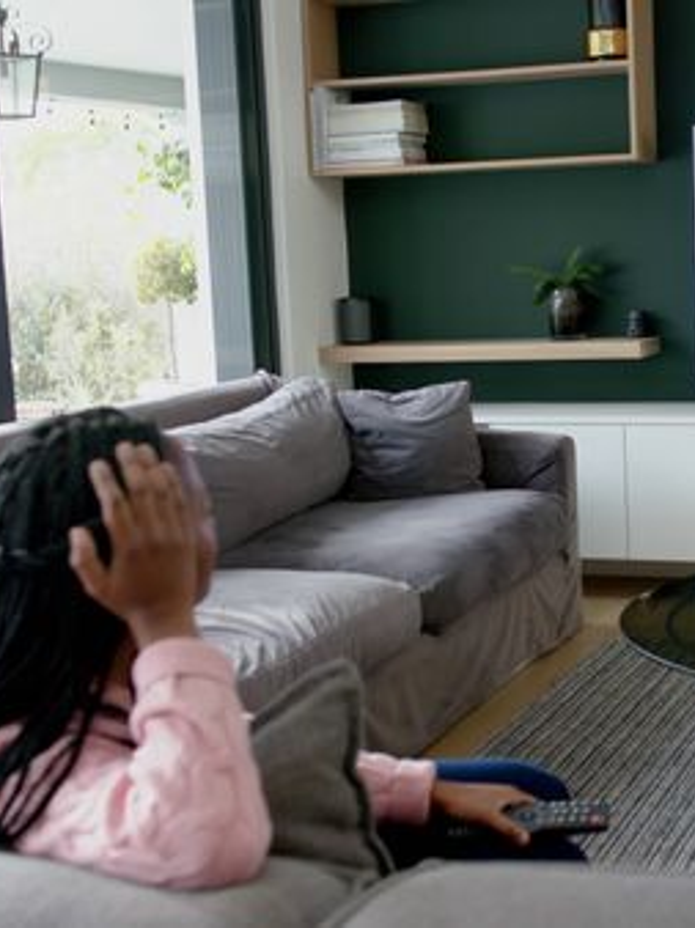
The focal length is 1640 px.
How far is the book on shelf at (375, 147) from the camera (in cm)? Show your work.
Edges: (325, 147), (425, 147)
Physical size ≈ 33.2 cm
Apparent size = 425 − 325 = 100 px
Depth = focal length × physical size / apparent size = 1640 × 33.2 / 100 = 544.5 cm
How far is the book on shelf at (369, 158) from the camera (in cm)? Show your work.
Edges: (327, 160), (426, 158)
Physical size ≈ 33.1 cm
Apparent size = √((426 − 327)² + (160 − 158)²) = 99 px
Depth = focal length × physical size / apparent size = 1640 × 33.1 / 99 = 548.3 cm
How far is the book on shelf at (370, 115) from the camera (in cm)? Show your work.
Edges: (326, 116), (427, 117)
Physical size ≈ 33.8 cm
Apparent size = √((427 − 326)² + (117 − 116)²) = 101 px
Depth = focal length × physical size / apparent size = 1640 × 33.8 / 101 = 548.8 cm
